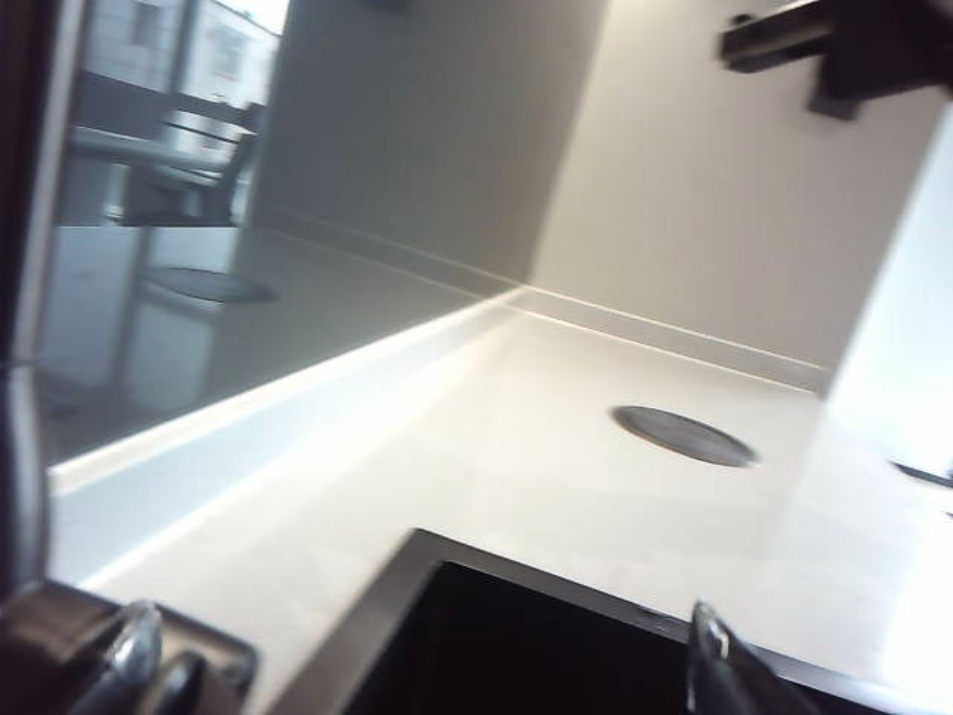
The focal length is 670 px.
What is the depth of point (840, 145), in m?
1.191
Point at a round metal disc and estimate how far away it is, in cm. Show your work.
Pixel: (676, 432)
Opposite edges: (612, 412), (756, 460)
Size in the image = √((756 − 612)² + (460 − 412)²) = 152 px
True size ≈ 16.5 cm
Distance from the camera = focal length × true size / size in the image = 670 × 16.5 / 152 = 72.7 cm
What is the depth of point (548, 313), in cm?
133.5
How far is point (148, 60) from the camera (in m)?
0.264
